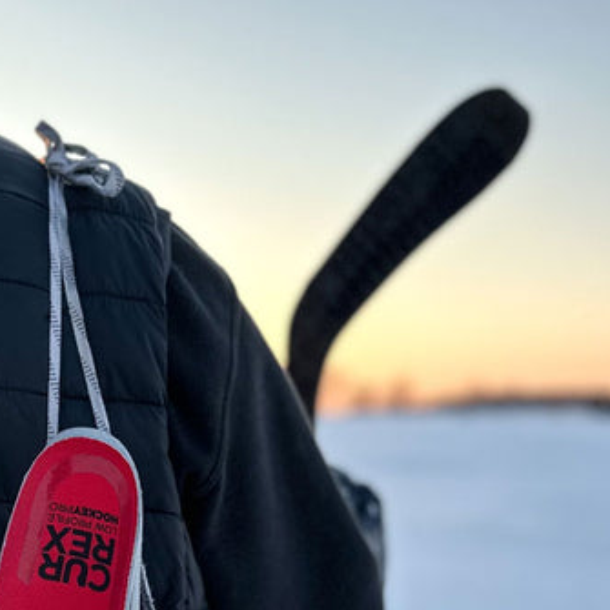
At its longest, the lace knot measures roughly 60mm.
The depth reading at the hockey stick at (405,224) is 1313mm.
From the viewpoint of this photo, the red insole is 1013mm away.
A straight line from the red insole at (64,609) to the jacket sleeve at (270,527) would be 207mm long.
